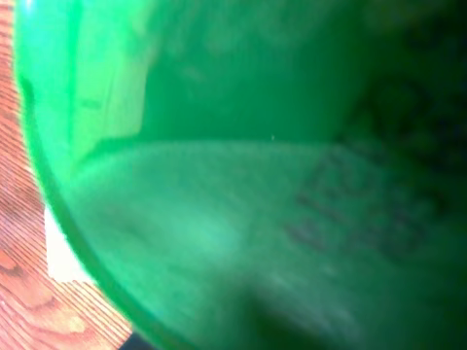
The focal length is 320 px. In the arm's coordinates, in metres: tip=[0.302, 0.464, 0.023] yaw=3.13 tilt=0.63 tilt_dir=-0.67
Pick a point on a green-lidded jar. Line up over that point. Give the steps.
Green-lidded jar: at (265, 134)
Spot straight below the gripper: (234, 258)
Gap right in the picture ≈ 0.012 m
Gap up in the picture ≈ 0.047 m
Picture right, in the arm's axes = (cos(yaw), sin(yaw)) = (cos(3.13), sin(3.13)) = (-1.000, 0.012)
Picture up, in the arm's axes = (-sin(yaw), cos(yaw)) = (-0.012, -1.000)
Move = gap right × picture right + gap up × picture up = 0.012 × (-1.000, 0.012) + 0.047 × (-0.012, -1.000) = (-0.013, -0.047) m
New position = tip + move = (0.302, 0.464) + (-0.013, -0.047) = (0.289, 0.417) m
Length of the move = √((-0.013)² + (-0.047)²) = 0.049 m
Lined up to begin with (within 0.02 m)? 0.049 ≥ 0.02, so no
